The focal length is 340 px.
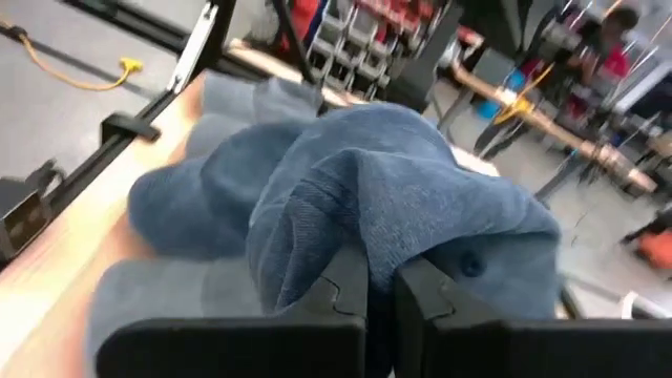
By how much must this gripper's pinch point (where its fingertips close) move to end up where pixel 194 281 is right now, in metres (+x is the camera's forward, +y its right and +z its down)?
(0.146, -0.118, 0.051)

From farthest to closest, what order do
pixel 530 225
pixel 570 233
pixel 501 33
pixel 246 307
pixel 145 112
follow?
pixel 570 233 > pixel 145 112 > pixel 501 33 > pixel 246 307 > pixel 530 225

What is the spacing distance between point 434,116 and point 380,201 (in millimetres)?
3543

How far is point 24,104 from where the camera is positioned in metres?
1.395

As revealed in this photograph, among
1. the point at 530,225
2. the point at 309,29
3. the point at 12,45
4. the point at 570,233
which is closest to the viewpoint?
the point at 530,225

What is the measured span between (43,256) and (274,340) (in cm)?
34.7

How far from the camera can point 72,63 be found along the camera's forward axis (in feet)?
5.556

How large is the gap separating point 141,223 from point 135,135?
174mm

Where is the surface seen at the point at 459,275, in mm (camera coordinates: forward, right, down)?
(107, 39, 27)

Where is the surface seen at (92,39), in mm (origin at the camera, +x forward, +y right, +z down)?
(1897, -1385, -854)

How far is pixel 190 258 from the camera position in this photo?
0.936 feet

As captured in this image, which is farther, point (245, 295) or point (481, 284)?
point (245, 295)

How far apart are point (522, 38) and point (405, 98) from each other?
29.0 centimetres

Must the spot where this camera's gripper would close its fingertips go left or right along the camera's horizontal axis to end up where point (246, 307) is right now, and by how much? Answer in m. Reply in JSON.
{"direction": "left", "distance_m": 0.079}

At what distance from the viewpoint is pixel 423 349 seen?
2.40 inches

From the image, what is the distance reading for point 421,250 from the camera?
0.285ft

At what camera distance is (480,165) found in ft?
2.910

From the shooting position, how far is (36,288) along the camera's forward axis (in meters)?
0.263

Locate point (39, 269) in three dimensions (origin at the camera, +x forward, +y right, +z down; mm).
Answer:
(273, -243, 64)

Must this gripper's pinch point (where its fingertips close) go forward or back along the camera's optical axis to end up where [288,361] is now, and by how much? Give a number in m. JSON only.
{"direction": "back", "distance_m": 0.074}

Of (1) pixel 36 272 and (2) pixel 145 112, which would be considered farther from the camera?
(2) pixel 145 112

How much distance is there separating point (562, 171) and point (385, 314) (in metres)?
3.372

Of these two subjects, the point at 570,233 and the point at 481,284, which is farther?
the point at 570,233

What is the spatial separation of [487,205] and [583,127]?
312.8cm

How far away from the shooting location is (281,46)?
2.565m

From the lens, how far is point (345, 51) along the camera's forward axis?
222.5cm

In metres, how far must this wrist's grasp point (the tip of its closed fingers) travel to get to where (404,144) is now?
0.043
